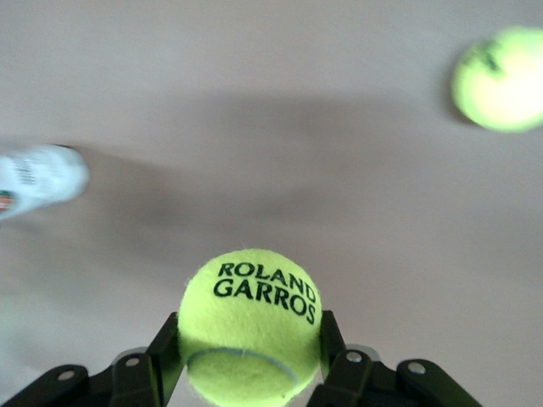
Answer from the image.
Depth to the spot at 139,336, please.
The camera is separated from the spot at 139,336 by 51.2 centimetres.

What's the depth to the spot at 349,31?
The camera depth at the spot at 349,31 is 28.8 centimetres.

What is the depth value of the spot at 297,52?
The spot at 297,52 sits 30.7 centimetres from the camera.

please estimate depth for the spot at 219,116
The camera is separated from the spot at 219,116 by 35.2 centimetres.

